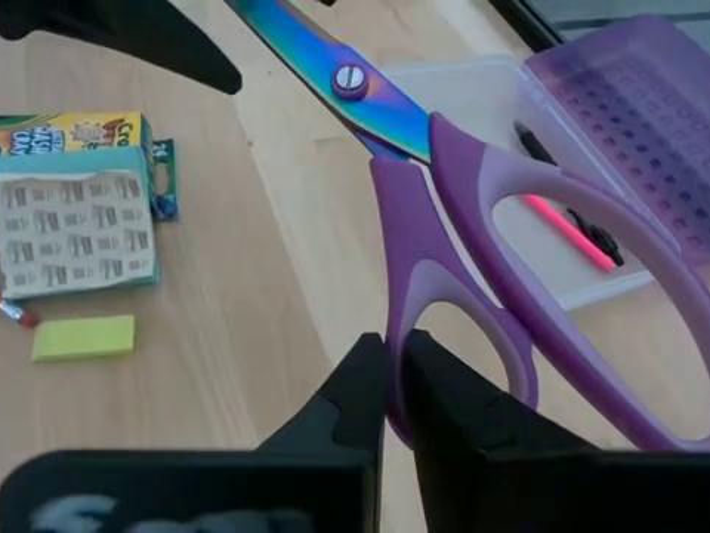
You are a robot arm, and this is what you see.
Work out how far the surface at (58, 434) is from the camera's viewpoint.
8.6 inches.
Tell me which of the surface at (620, 387) and the yellow-green crayon box at pixel (53, 148) sits nearer to the lens.
The surface at (620, 387).
I need to know which is nearer the camera, the surface at (450, 335) or the surface at (608, 169).
The surface at (450, 335).
Range to the surface at (459, 401)?
2.8 inches.
